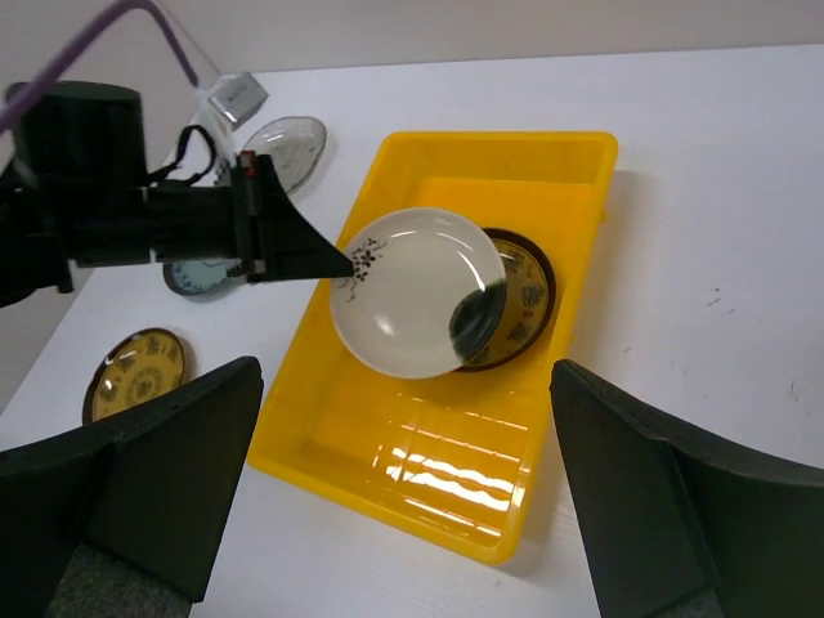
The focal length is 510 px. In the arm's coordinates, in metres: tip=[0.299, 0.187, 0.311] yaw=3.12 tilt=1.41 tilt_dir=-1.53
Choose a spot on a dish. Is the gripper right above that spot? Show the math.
Dish: at (419, 308)
Going straight down, the gripper lands at: (560, 510)
Offset right in the image ≈ -0.091 m
Offset up in the image ≈ 0.163 m
Image right, in the arm's axes = (cos(yaw), sin(yaw)) = (cos(3.12), sin(3.12)) = (-1.000, 0.022)
Image up, in the arm's axes = (-sin(yaw), cos(yaw)) = (-0.022, -1.000)
Move = offset right × image right + offset up × image up = -0.091 × (-1.000, 0.022) + 0.163 × (-0.022, -1.000) = (0.087, -0.165) m
New position = tip + move = (0.299, 0.187) + (0.087, -0.165) = (0.386, 0.022) m
Length of the move = √(0.087² + (-0.165)²) = 0.187 m
Lined up (within 0.02 m)? 0.187 ≥ 0.02, so no
